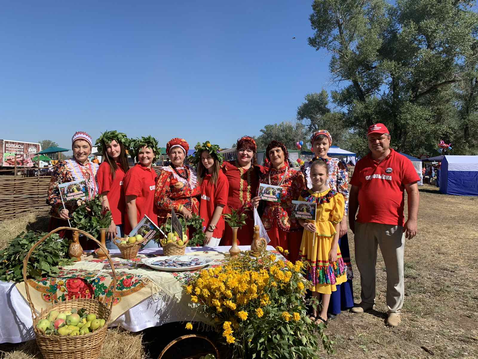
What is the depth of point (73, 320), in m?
2.176
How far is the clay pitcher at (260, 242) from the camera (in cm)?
288.1
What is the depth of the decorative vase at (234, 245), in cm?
295.7
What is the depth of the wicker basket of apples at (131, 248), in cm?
279.3
